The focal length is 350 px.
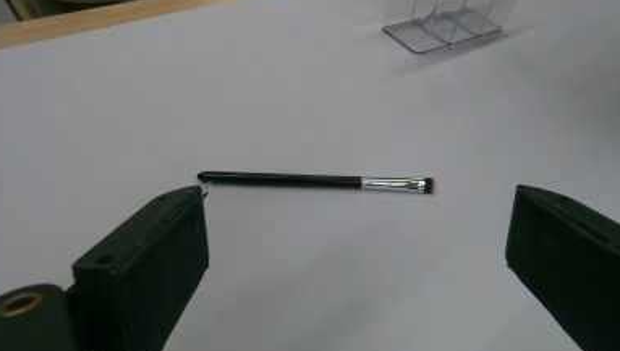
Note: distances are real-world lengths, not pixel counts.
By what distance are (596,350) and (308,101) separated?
23.9 centimetres

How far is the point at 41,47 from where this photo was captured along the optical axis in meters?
0.31

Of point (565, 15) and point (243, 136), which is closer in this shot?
point (243, 136)

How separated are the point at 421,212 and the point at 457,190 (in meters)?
0.03

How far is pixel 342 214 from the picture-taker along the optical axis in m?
0.21

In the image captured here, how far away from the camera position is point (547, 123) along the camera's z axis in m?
0.27

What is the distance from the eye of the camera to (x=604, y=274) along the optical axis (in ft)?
0.20

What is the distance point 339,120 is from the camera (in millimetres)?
264

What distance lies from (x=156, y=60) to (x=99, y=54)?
5.0cm

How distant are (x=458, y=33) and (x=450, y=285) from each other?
0.26 metres

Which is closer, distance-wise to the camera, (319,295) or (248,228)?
(319,295)

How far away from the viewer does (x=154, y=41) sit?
327mm

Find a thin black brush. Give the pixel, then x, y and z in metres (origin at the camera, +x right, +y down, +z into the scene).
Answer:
[318, 181], at (0.005, 0.004, 0.221)

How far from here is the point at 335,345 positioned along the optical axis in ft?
0.52

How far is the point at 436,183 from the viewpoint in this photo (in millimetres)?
227

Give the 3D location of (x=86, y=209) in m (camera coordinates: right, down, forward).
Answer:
(-0.128, 0.020, 0.203)

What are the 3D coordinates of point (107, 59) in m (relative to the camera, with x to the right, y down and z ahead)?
(-0.173, -0.100, 0.304)

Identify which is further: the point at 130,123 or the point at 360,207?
the point at 130,123
